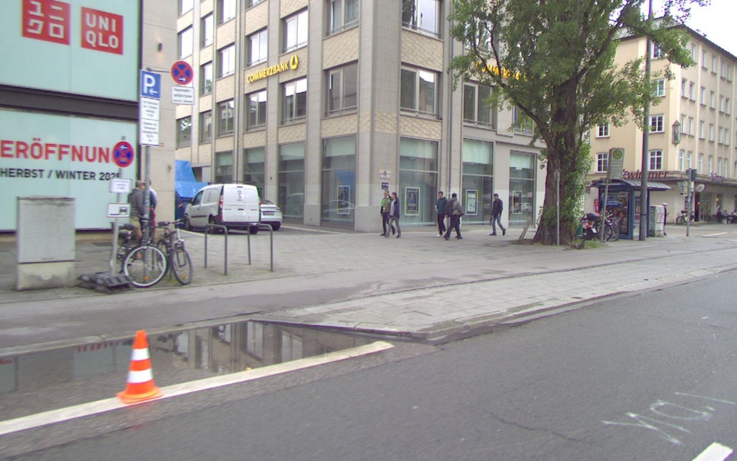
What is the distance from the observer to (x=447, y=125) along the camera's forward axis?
2472cm

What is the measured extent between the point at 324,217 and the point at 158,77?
16170 millimetres

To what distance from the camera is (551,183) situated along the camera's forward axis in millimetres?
18395

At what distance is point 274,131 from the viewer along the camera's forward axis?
2795 centimetres

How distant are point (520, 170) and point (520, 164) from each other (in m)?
0.53

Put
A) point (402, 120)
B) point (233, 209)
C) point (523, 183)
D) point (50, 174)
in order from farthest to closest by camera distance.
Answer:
1. point (523, 183)
2. point (402, 120)
3. point (233, 209)
4. point (50, 174)

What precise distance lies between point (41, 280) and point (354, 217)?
1556 centimetres

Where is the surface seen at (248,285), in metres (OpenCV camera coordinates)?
(-2.06, 0.90, 8.99)

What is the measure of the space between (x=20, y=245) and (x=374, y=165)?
50.5 feet

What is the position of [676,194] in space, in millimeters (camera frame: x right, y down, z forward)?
(25429, -2885, 43277)

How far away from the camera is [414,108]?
23462 millimetres

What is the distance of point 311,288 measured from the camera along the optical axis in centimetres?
867

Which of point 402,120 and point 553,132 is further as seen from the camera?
point 402,120

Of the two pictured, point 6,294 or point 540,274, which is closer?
point 6,294

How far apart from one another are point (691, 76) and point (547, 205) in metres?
35.1

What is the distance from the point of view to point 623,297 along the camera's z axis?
28.7 ft

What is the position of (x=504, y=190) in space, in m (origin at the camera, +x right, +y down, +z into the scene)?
(7.33, -2.07, 28.17)

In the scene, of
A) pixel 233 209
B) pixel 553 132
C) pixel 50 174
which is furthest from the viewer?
pixel 233 209

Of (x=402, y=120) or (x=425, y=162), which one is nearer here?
(x=402, y=120)

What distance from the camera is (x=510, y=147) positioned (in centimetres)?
2836

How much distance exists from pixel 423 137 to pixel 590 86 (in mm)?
7579

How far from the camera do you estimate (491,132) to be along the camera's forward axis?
2696cm

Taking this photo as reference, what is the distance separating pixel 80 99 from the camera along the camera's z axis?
579 inches
